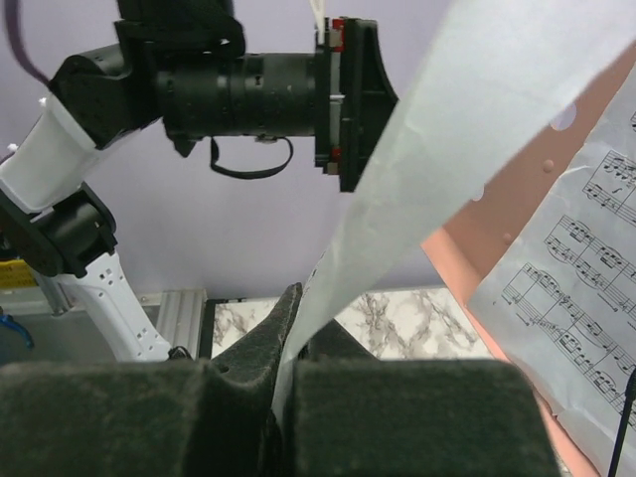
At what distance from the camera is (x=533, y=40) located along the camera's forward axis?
64 millimetres

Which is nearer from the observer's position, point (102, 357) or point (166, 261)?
point (102, 357)

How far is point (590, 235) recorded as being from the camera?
9.15 inches

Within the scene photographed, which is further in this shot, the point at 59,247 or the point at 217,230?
the point at 217,230

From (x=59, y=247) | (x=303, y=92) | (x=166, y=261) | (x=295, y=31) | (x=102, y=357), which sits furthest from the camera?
(x=166, y=261)

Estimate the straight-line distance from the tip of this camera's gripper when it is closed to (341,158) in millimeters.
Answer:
126

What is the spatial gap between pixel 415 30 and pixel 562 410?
585mm

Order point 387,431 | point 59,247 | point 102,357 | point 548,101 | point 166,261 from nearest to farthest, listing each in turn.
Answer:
point 387,431 < point 548,101 < point 59,247 < point 102,357 < point 166,261

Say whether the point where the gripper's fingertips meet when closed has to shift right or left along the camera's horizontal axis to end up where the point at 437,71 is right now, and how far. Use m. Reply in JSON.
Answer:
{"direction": "right", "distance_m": 0.027}

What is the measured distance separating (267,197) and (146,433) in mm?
758

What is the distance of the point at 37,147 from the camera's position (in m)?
0.35

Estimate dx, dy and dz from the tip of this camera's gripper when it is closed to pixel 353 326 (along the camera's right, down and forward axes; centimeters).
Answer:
(7.5, 16.4, 69.1)

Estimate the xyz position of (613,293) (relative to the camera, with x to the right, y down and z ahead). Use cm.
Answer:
(16.7, 3.0, 22.0)

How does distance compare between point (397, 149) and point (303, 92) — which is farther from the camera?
point (303, 92)

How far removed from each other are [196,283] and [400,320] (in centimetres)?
46.9

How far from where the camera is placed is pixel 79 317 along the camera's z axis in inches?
32.48

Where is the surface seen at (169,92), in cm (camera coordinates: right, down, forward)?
(-10.1, -9.8, 25.6)

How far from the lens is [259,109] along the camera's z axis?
0.849 feet

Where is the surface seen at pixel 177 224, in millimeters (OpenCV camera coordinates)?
(-290, -35, 785)

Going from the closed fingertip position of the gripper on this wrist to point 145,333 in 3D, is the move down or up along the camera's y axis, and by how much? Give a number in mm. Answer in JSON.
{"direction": "down", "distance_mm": 111}

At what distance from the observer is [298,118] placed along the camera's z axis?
0.26 m

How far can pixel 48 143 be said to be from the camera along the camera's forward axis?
0.34 metres

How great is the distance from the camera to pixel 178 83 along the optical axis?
0.26m

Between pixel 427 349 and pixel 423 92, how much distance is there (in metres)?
0.80

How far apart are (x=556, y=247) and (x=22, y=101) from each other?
748 millimetres

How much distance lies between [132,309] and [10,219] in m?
0.18

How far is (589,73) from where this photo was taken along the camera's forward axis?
0.198 ft
